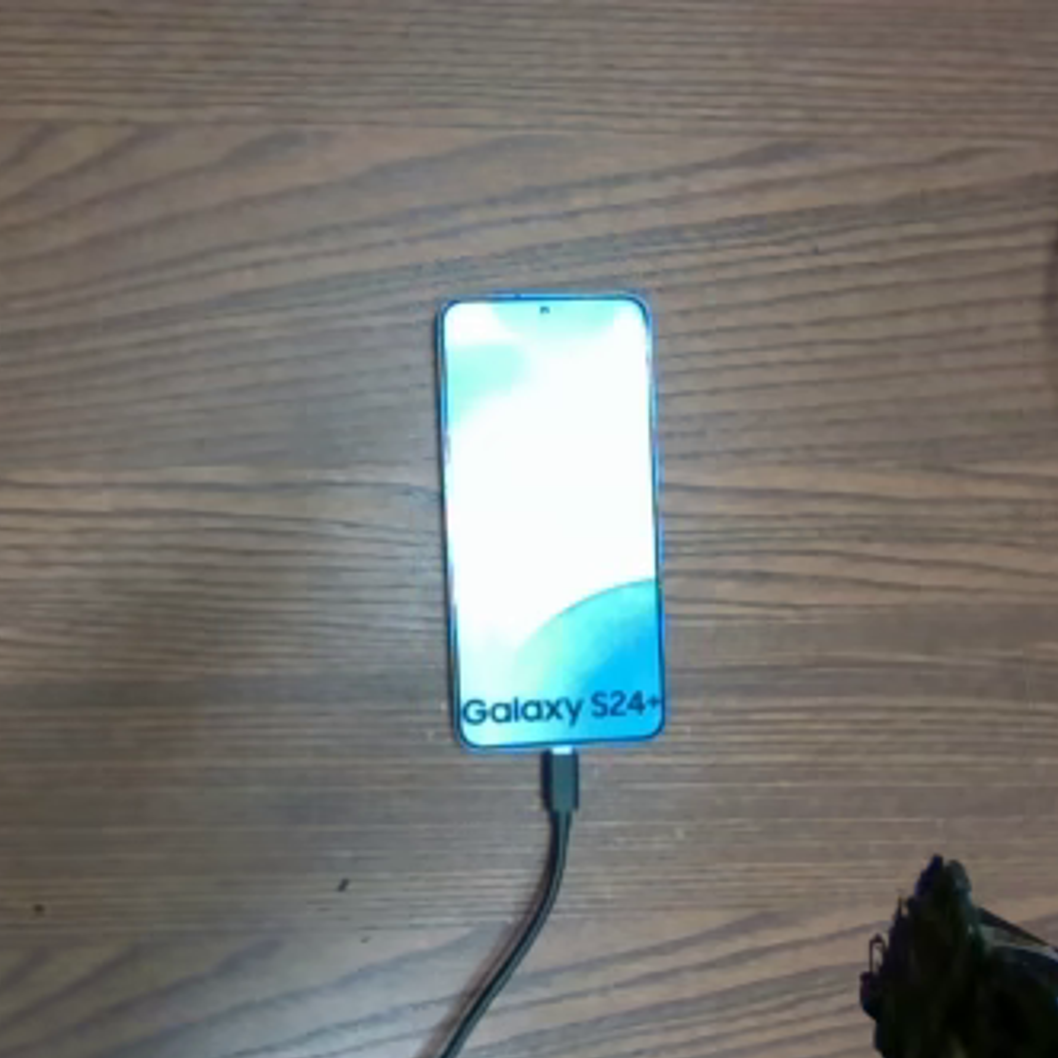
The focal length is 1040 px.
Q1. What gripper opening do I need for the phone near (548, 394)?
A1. 7.4 centimeters.

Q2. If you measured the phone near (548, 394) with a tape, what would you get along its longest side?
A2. 15.6 centimeters.

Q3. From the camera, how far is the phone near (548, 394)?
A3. 36.3 centimeters.

